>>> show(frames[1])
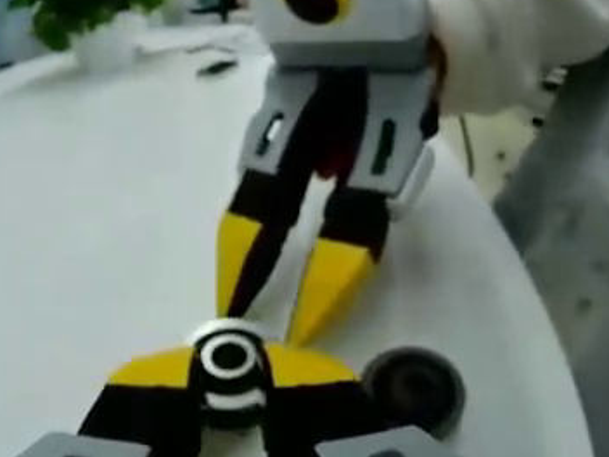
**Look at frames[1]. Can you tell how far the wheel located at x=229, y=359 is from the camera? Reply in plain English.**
It's about 128 mm away.

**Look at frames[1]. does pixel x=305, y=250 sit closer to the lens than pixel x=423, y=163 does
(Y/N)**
N

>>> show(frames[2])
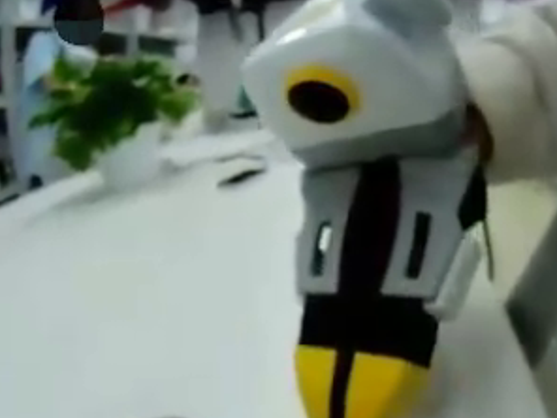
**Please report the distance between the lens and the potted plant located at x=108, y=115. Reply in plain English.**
Around 727 mm.

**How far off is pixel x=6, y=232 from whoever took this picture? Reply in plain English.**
It's about 652 mm away.

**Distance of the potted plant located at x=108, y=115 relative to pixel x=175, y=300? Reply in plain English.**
Around 566 mm.

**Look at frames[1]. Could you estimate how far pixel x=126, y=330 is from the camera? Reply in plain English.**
151 mm.

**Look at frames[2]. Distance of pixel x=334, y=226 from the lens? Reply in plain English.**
Around 169 mm.

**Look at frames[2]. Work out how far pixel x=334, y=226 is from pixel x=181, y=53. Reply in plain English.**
That's roughly 4745 mm.

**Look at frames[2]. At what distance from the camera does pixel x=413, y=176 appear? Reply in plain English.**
Estimated at 153 mm.

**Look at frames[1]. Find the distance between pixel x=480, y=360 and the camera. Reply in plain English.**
152 mm from the camera.

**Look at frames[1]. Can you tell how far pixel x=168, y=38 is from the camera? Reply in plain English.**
1082 mm or so.

